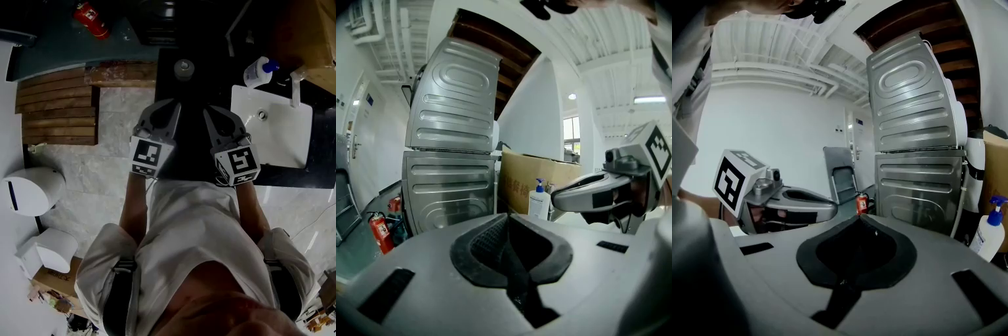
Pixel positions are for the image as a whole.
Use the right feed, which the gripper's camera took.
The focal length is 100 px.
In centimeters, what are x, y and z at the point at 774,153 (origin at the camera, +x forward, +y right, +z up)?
(145.1, -103.9, 22.4)

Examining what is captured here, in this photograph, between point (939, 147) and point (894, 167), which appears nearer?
point (939, 147)

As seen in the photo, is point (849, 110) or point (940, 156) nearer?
point (940, 156)

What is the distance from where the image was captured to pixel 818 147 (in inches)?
73.58

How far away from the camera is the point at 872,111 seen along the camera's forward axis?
1.940 feet

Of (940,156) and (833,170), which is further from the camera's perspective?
(833,170)

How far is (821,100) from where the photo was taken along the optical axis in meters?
1.85

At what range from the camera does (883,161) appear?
1.896 ft

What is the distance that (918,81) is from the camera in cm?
31.0

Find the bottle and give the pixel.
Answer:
(990,235)

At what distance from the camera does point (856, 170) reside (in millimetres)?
2259

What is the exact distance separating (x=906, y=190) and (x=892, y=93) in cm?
58.6

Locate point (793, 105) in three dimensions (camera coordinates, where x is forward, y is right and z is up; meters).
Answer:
(1.575, -0.869, 1.107)

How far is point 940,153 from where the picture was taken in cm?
30.3

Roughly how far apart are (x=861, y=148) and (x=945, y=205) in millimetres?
2157

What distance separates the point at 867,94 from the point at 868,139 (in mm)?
1125

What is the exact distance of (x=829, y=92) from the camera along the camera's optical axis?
1.74 meters

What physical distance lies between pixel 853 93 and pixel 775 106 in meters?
1.78
